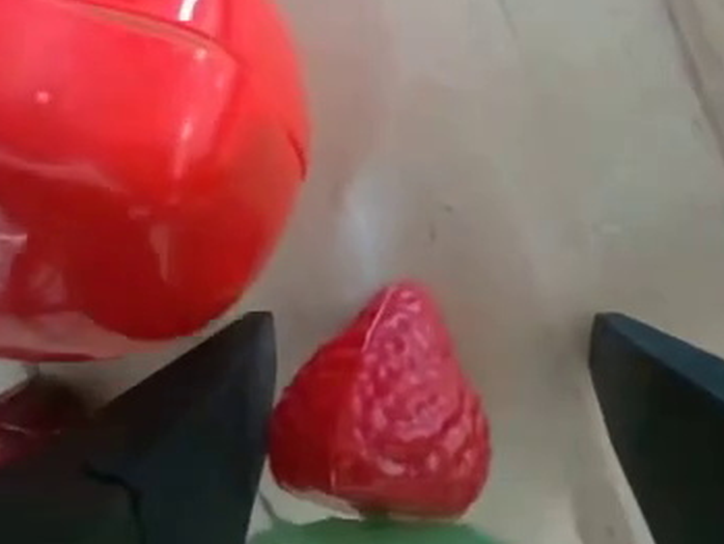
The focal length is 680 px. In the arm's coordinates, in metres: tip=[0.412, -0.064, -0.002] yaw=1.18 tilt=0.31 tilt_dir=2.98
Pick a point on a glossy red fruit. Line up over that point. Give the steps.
Glossy red fruit: at (40, 146)
Where the gripper would land: (454, 340)
Error right in the image ≈ -0.037 m
Error up in the image ≈ 0.028 m
Image right, in the arm's axes = (cos(yaw), sin(yaw)) = (cos(1.18), sin(1.18)) = (0.381, 0.925)
Image up, in the arm's axes = (-sin(yaw), cos(yaw)) = (-0.925, 0.381)
Move = error right · image right + error up · image up = -0.037 · (0.381, 0.925) + 0.028 · (-0.925, 0.381) = (-0.040, -0.024) m
Target = tip + move = (0.412, -0.064) + (-0.040, -0.024) = (0.372, -0.088) m
Length of the move = √((-0.040)² + (-0.024)²) = 0.047 m
Lined up before moving (within 0.02 m)? 0.047 ≥ 0.02, so no
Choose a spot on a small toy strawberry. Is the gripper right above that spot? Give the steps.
Small toy strawberry: at (378, 405)
Where the gripper would land: (454, 340)
Error right in the image ≈ -0.011 m
Error up in the image ≈ -0.005 m
Image right, in the arm's axes = (cos(yaw), sin(yaw)) = (cos(1.18), sin(1.18)) = (0.381, 0.925)
Image up, in the arm's axes = (-sin(yaw), cos(yaw)) = (-0.925, 0.381)
Move = error right · image right + error up · image up = -0.011 · (0.381, 0.925) + (-0.005) · (-0.925, 0.381) = (0.000, -0.012) m
Target = tip + move = (0.412, -0.064) + (0.000, -0.012) = (0.412, -0.076) m
Length of the move = √(0.000² + (-0.012)²) = 0.012 m
Lined up (within 0.02 m)? 0.012 < 0.02, so yes
